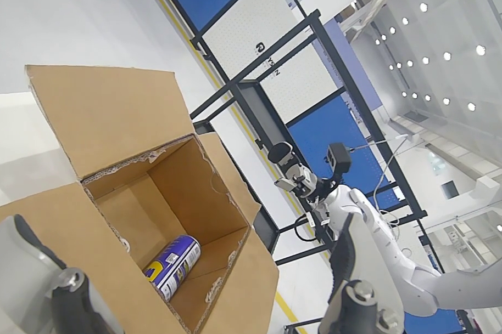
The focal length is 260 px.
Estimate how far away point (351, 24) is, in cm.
445.4
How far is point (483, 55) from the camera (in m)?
3.78
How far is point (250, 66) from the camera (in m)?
0.93
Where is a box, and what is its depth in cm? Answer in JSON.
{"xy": [152, 182], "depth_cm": 60.5}
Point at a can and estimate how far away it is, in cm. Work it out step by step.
Pixel: (169, 268)
Edge pixels: (160, 252), (186, 275)
Apparent span = sqrt((186 - 160)^2 + (275 - 252)^2) = 35 px
True span ≈ 6.2 cm
Depth = focal length * true span / apparent span = 260 * 6.2 / 35 = 46.1 cm
